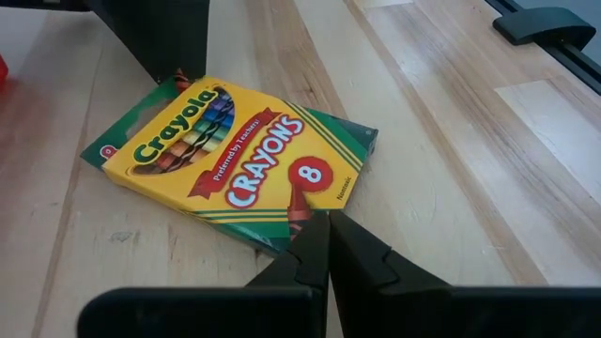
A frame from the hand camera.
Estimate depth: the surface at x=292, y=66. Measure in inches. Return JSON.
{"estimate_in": 6.6}
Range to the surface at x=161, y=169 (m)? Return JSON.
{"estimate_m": 0.125}
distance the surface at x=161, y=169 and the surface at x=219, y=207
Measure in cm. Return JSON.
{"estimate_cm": 3.1}
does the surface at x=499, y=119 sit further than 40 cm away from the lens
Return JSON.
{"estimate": false}
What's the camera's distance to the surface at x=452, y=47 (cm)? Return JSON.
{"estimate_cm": 17.7}
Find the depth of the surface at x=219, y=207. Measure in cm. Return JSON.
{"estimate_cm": 11.6}
